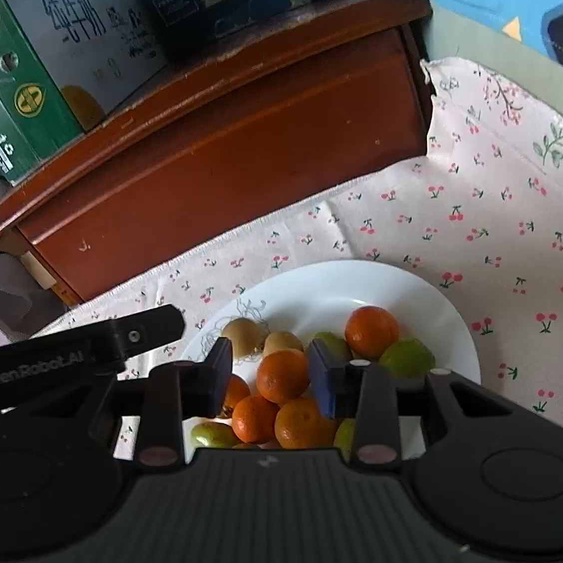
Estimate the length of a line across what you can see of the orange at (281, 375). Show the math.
True span ≈ 3.0 cm
Edge pixels: (279, 350), (285, 402)
Apparent span = √((285 - 279)² + (402 - 350)²) = 52 px
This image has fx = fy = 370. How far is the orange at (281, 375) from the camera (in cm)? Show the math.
Depth = focal length · true span / apparent span = 370 · 3.0 / 52 = 21.3 cm
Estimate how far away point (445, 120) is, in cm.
29.3
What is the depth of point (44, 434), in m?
0.056
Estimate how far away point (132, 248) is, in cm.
37.9
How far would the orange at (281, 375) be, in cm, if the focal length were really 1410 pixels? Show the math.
Depth = focal length · true span / apparent span = 1410 · 3.0 / 52 = 81.3 cm
